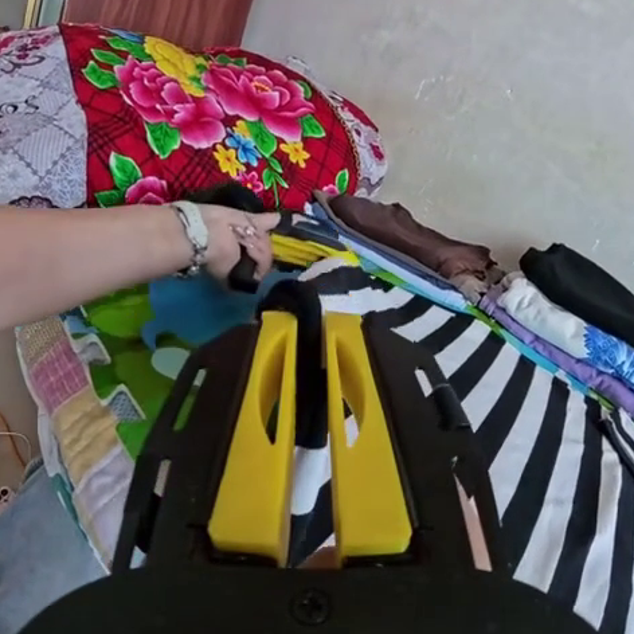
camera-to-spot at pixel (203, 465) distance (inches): 3
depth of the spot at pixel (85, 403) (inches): 15
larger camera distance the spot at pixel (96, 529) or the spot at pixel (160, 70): spot at pixel (160, 70)
